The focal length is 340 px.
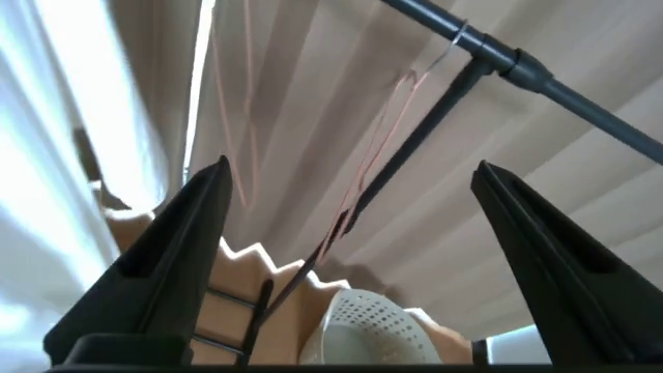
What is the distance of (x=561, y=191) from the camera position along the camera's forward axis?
802 mm

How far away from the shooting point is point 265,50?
0.73 metres

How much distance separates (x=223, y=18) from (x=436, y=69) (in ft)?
1.41

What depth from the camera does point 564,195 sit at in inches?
31.85

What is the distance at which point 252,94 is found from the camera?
820 mm

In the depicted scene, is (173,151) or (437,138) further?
(173,151)

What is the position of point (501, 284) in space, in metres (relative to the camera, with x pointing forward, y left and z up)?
(1.169, -0.598, -0.338)

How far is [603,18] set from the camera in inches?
20.97

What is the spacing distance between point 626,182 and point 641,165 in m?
0.06

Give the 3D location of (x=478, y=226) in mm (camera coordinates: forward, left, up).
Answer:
(962, -423, -112)

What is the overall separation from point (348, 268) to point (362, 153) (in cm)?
64.2

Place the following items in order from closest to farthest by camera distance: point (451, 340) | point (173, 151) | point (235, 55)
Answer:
point (235, 55)
point (173, 151)
point (451, 340)

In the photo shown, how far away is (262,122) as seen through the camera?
2.818 ft

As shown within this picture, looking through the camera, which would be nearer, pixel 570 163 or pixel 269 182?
pixel 570 163

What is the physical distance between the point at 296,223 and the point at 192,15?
0.69 m

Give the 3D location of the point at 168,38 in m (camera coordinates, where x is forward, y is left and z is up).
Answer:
(0.741, 0.357, 0.328)

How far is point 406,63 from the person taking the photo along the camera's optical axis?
0.65m

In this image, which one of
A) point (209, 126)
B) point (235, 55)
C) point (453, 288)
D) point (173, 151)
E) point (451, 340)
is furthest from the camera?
point (451, 340)

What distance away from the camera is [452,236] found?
3.354 feet

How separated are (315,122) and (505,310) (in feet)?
3.45

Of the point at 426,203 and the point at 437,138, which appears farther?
the point at 426,203

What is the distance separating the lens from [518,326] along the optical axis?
1.36 meters

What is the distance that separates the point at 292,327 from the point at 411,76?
1032 millimetres
